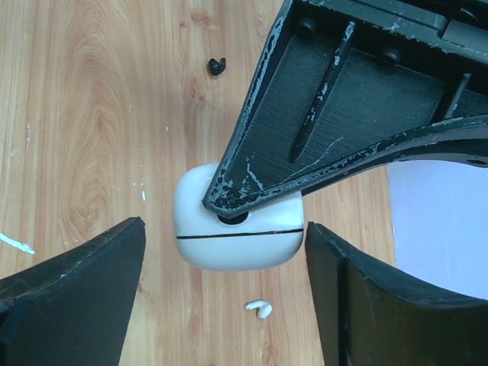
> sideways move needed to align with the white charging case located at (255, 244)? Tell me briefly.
Something like 1.3 cm to the right.
